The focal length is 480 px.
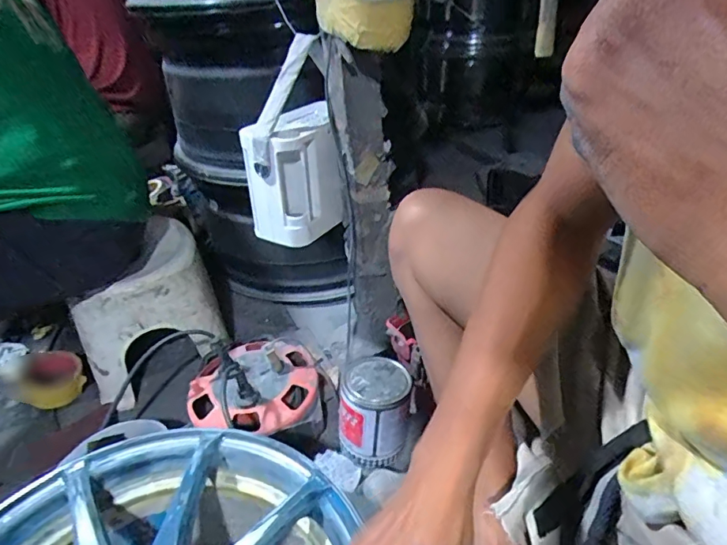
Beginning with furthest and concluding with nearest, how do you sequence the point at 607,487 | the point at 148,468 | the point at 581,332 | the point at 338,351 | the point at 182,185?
the point at 182,185, the point at 338,351, the point at 148,468, the point at 581,332, the point at 607,487

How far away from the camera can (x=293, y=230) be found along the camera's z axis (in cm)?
67.8

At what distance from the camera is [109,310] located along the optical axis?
0.743 m

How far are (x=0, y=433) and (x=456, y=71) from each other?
1.441 m

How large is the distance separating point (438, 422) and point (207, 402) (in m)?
0.475

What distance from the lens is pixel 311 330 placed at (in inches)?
38.11

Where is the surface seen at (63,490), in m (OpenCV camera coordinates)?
(-0.311, 0.227, 0.501)

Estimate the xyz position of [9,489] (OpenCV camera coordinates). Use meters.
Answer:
(-0.504, 0.308, 0.687)

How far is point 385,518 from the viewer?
36.3cm

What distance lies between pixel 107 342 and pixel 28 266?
0.600ft

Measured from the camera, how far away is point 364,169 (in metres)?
0.680

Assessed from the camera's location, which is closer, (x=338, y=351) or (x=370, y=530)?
(x=370, y=530)

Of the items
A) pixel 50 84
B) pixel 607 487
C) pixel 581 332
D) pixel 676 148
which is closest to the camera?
pixel 676 148

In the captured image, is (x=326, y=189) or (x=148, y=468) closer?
(x=148, y=468)

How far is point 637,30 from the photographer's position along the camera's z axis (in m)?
0.103

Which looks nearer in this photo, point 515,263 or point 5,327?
point 515,263

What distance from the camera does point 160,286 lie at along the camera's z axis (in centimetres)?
76.4

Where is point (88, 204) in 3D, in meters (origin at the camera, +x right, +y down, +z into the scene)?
(-0.365, -0.091, 0.641)

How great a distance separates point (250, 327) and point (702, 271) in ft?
3.129

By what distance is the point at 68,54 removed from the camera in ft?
2.992

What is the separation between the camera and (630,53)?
0.104m

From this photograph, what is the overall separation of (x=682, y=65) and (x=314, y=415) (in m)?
0.697

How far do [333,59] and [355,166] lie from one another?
13.9cm
